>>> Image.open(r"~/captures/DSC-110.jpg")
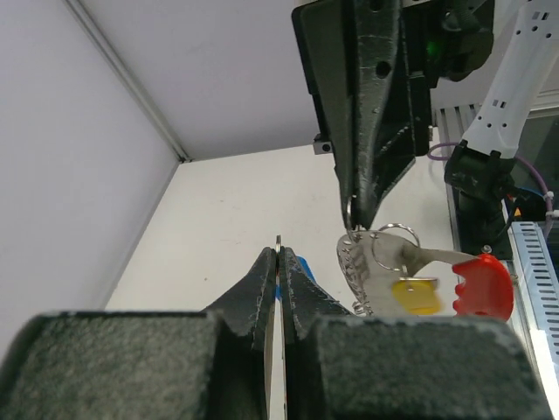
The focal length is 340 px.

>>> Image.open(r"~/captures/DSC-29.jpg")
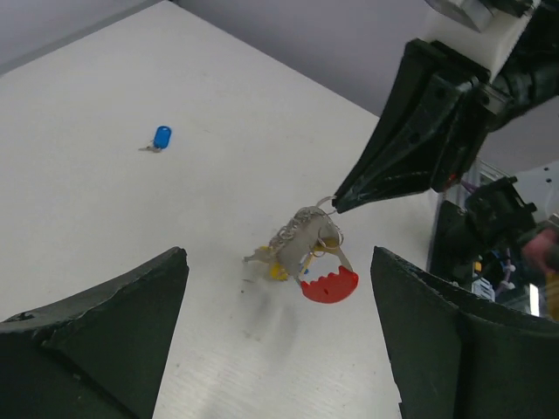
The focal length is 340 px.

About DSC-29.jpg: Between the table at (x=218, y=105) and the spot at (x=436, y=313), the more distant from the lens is the table at (x=218, y=105).
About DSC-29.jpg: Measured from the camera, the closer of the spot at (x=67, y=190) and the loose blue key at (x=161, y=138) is the spot at (x=67, y=190).
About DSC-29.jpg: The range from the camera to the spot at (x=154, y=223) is 44.1 centimeters.
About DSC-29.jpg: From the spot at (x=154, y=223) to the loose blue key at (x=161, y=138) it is 14.8 centimeters.
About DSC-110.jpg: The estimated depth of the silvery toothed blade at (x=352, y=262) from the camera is 17.5 centimeters.
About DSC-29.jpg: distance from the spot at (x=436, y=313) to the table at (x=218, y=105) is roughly 58.1 centimeters
